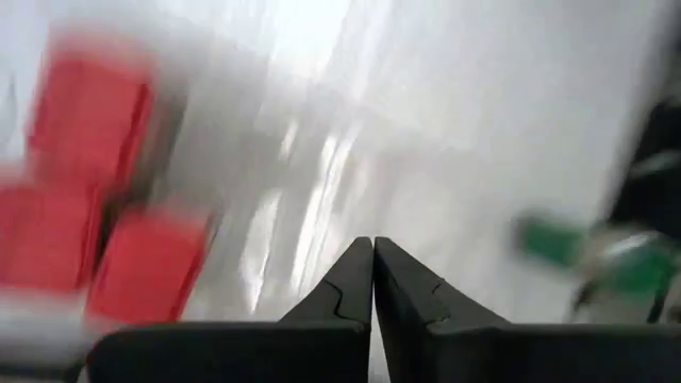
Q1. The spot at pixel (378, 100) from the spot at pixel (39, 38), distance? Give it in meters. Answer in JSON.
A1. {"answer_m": 0.239}

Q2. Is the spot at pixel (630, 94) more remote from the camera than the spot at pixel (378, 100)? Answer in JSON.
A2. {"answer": true}

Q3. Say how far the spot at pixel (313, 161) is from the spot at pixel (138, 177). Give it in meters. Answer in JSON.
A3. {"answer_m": 0.130}

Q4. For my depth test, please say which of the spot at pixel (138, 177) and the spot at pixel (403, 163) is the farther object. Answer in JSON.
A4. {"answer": "spot at pixel (403, 163)"}

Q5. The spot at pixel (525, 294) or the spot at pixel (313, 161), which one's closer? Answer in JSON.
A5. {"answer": "spot at pixel (313, 161)"}

